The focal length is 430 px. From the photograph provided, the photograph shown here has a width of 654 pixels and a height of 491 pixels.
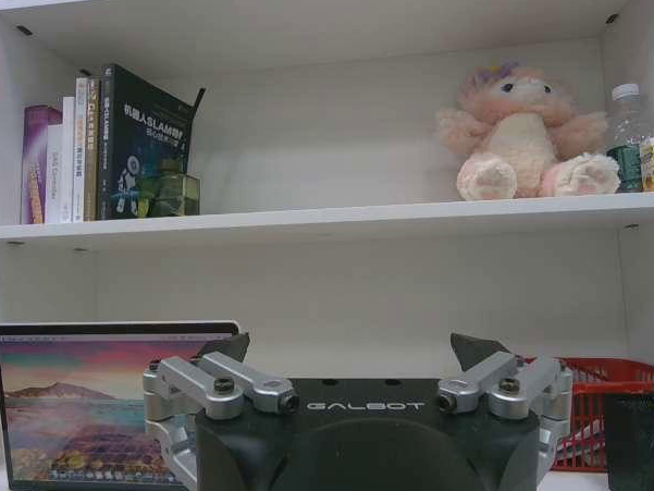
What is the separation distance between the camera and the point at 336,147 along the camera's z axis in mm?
792

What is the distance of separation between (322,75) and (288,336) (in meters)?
0.494

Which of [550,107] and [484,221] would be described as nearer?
[484,221]

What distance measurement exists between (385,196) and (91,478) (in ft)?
1.941

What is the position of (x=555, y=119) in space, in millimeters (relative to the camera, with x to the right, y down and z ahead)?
(348, -193, 641)

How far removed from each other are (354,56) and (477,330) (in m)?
0.540

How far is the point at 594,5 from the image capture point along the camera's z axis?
2.154ft

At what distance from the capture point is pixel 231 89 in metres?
0.832

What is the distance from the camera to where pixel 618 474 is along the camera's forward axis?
0.471 m

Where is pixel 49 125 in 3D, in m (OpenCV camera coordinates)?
(-0.443, -0.191, 0.677)

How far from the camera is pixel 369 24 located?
2.257ft

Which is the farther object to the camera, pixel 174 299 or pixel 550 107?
pixel 174 299

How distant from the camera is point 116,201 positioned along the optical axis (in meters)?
0.659

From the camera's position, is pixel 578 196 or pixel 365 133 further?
pixel 365 133

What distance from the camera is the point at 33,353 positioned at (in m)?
0.489

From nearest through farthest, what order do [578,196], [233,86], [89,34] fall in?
[578,196], [89,34], [233,86]

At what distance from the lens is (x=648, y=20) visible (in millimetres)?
608

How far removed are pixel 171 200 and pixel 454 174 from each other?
486 mm

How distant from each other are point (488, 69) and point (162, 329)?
2.119 feet

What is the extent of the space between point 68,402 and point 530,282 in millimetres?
697

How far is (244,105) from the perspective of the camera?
82.6 centimetres

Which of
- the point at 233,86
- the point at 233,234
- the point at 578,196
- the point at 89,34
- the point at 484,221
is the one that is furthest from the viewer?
the point at 233,86

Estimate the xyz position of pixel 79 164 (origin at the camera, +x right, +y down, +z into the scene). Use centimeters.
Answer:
(-38.2, -12.5, 65.7)
